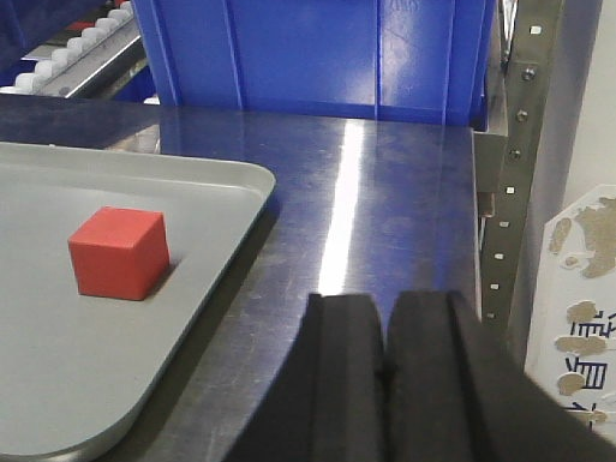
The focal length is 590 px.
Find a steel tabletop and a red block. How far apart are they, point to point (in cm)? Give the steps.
Steel tabletop: pixel (362, 180), depth ~ 42.8 cm
Red block: pixel (115, 252), depth ~ 28.9 cm
Difference across the image ~ 11.9 cm
Depth difference = 42.8 - 28.9 = 13.9 cm
Total distance = sqrt(difference across the image**2 + depth difference**2) = sqrt(11.9**2 + 13.9**2) = 18.3 cm
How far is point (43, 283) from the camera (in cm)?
31.9
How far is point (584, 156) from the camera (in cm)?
75.4
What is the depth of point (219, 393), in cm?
26.0
